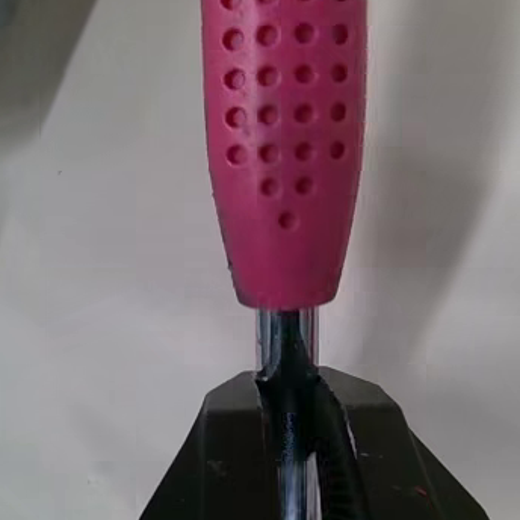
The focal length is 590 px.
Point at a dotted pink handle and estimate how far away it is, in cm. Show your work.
Location: (284, 41)
Edge pixels: (209, 143), (362, 143)
Apparent size = 362 − 209 = 153 px
Real size ≈ 2.0 cm
Depth = focal length × real size / apparent size = 590 × 2.0 / 153 = 7.7 cm
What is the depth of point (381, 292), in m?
0.111
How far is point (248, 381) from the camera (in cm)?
9.3
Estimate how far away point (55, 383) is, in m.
0.123
